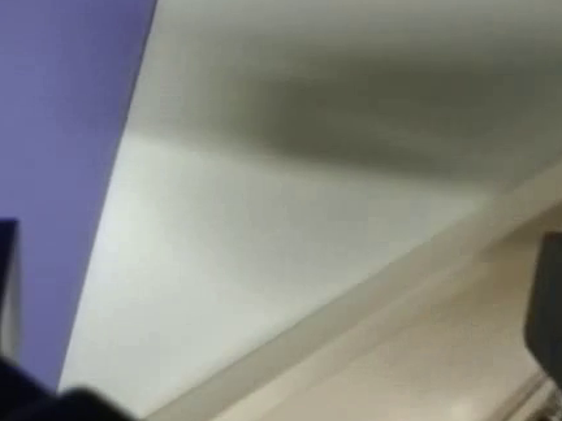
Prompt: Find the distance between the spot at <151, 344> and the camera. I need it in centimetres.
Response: Close to 25cm.

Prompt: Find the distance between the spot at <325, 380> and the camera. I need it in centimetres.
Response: Close to 25cm.

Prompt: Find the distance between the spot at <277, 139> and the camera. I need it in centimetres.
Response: Close to 24cm.

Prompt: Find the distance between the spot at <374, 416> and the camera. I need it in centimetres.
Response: Close to 25cm.

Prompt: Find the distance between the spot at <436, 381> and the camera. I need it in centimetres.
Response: Close to 25cm.

